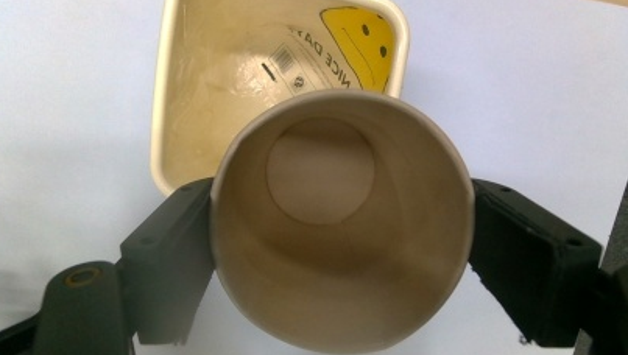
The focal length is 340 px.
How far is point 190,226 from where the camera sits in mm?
75

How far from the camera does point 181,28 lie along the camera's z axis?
0.227m

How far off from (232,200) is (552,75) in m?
0.411

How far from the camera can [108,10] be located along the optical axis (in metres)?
0.339

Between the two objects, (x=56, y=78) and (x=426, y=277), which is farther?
(x=56, y=78)

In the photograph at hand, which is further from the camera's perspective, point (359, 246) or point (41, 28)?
point (41, 28)

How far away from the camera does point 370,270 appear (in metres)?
0.137

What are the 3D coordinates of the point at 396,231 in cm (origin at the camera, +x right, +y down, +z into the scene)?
(3.5, 2.3, 14.2)

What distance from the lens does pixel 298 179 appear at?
0.578 feet

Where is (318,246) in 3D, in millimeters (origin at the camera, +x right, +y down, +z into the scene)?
(2, 34, 165)

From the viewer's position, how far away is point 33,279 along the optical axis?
386 mm

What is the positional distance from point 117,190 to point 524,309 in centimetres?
39.9

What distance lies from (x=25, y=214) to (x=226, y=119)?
0.253 metres

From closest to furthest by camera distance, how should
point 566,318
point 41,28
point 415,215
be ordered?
point 566,318 < point 415,215 < point 41,28

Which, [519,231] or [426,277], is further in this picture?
[426,277]

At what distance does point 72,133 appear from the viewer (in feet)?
1.182

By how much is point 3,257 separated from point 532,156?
2.015 feet

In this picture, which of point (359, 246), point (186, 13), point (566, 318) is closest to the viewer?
point (566, 318)

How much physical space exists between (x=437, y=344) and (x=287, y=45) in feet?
1.309

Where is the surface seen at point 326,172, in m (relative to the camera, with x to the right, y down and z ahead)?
(0.006, -0.003, 0.175)

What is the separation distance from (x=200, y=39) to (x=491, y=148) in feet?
1.060

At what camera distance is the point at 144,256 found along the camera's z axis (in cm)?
6.3

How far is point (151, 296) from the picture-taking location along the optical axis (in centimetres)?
6.5
